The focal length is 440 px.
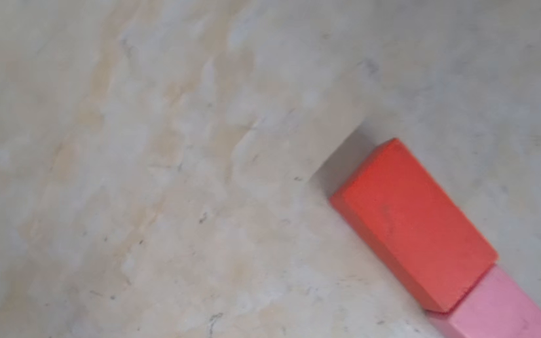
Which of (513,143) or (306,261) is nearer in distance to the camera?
(306,261)

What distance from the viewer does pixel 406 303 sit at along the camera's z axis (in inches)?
7.31

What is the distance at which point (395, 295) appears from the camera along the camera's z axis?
18.5cm

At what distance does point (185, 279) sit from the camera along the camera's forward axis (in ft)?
0.536

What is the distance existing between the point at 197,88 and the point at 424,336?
0.129 meters

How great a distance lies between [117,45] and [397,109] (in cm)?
11.1

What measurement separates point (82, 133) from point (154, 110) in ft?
0.095

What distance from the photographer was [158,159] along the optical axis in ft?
0.549

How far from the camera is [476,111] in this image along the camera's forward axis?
0.204 m

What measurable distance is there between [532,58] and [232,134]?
0.407ft

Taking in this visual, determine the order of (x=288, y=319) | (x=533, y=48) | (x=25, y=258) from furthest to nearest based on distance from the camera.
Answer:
1. (x=533, y=48)
2. (x=288, y=319)
3. (x=25, y=258)

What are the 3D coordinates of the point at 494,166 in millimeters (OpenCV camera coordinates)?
(86, 2, 203)

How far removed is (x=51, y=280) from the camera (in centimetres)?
14.9

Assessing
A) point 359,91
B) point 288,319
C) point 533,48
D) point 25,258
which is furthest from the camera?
point 533,48

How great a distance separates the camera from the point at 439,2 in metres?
0.206

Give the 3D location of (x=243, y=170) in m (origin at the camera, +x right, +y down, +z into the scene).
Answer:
(-0.011, 0.002, 0.175)

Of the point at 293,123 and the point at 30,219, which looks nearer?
the point at 30,219

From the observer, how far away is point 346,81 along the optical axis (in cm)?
19.1

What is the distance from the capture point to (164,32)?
0.573 ft

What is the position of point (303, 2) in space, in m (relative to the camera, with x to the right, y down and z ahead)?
(0.010, -0.058, 0.191)

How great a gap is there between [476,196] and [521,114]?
0.036 metres

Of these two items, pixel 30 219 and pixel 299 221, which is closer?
pixel 30 219

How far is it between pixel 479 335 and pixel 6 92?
7.67 inches
